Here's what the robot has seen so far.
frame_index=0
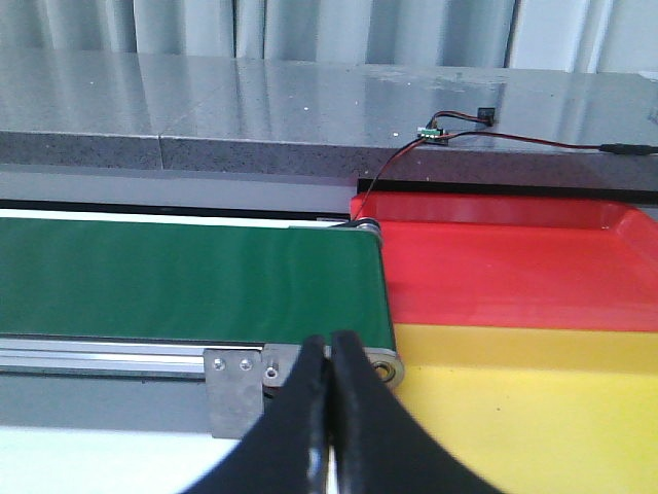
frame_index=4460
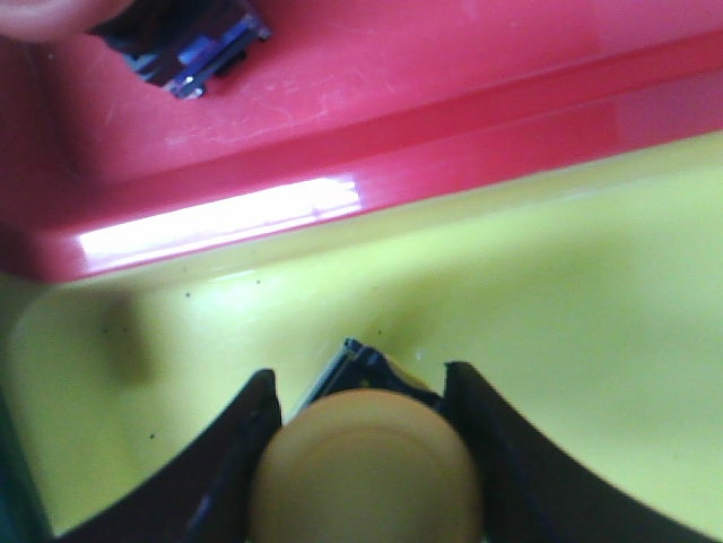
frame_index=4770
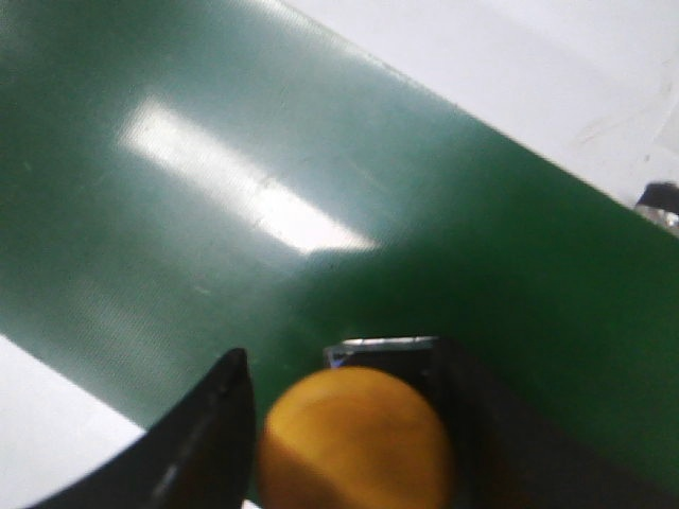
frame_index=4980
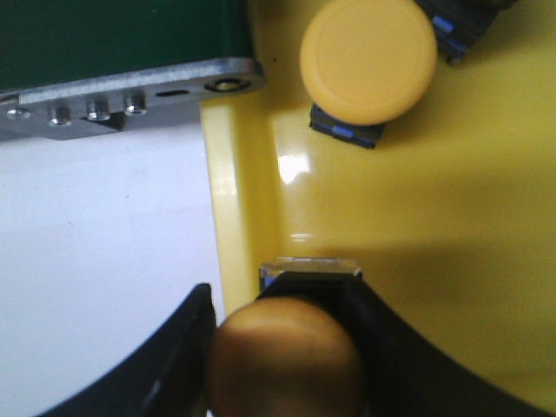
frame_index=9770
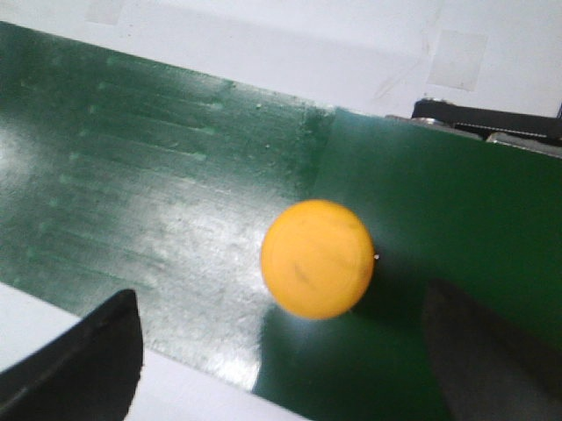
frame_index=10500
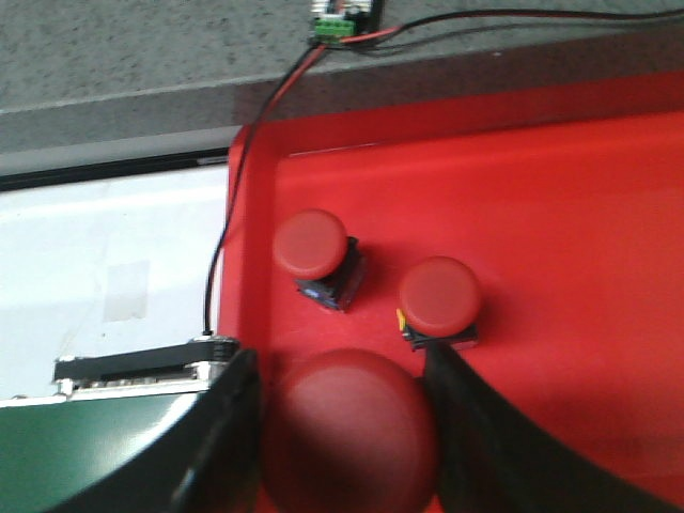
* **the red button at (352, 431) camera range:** 10cm
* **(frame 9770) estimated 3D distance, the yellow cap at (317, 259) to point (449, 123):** 14cm
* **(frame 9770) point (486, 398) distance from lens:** 9cm
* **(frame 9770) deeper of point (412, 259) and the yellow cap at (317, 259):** point (412, 259)
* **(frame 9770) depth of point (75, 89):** 26cm
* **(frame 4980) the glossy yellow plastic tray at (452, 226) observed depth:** 19cm
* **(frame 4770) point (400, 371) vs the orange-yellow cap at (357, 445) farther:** point (400, 371)
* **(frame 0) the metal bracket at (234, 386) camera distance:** 30cm
